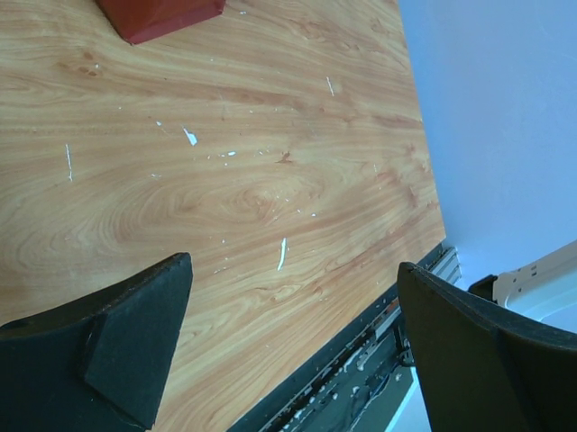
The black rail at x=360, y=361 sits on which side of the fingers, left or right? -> Measured against the claw, the black rail at x=360, y=361 lies right.
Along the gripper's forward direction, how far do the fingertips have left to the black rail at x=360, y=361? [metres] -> The axial distance from the jaws to the black rail at x=360, y=361 is 0.064 m.
